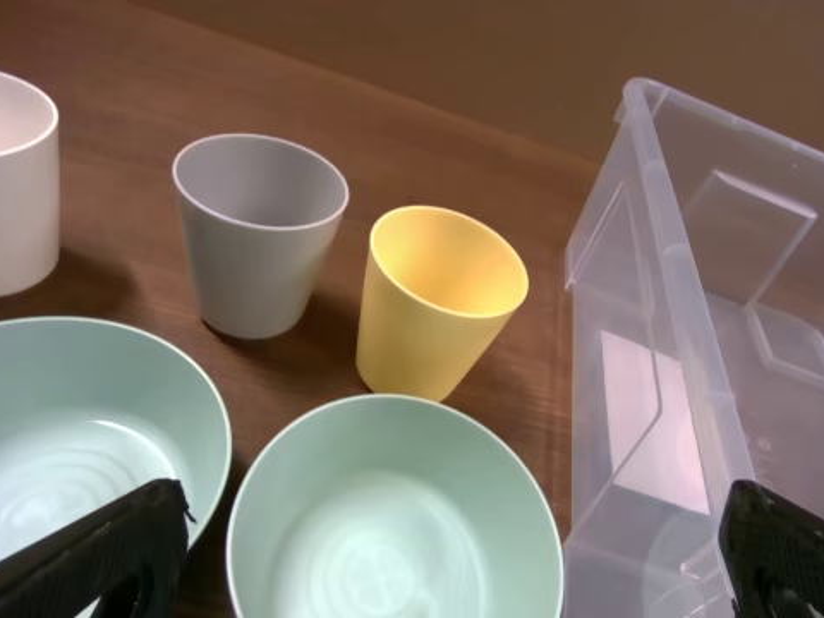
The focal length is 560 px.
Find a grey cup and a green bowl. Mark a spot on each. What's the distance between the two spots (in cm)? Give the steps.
Grey cup: pixel (263, 194), depth ≈ 29.3 cm
Green bowl: pixel (393, 526), depth ≈ 24.2 cm
Difference across the image ≈ 17.2 cm
Depth difference = 29.3 - 24.2 = 5.1 cm
Total distance = √(difference across the image² + depth difference²) = √(17.2² + 5.1²) = 17.9 cm
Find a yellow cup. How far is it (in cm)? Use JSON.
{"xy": [447, 280], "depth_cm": 30.0}
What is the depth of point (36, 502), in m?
0.205
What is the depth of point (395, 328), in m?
0.247
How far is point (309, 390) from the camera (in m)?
0.281
